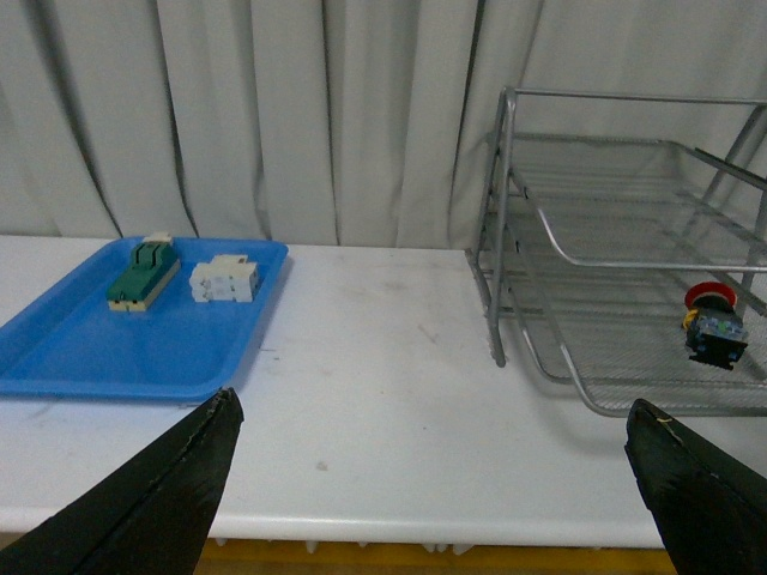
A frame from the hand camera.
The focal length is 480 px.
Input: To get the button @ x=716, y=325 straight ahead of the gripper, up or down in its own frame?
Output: down
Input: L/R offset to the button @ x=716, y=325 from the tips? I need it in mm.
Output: right 255 mm
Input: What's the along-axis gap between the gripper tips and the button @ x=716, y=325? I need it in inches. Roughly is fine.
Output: 9 in
